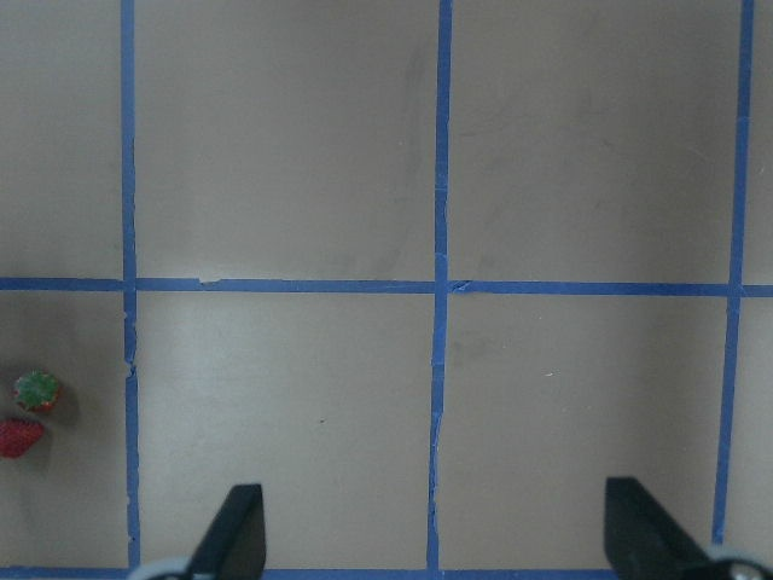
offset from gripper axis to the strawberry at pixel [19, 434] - left 29.4 cm and down 7.8 cm
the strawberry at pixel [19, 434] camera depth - 42.4 cm
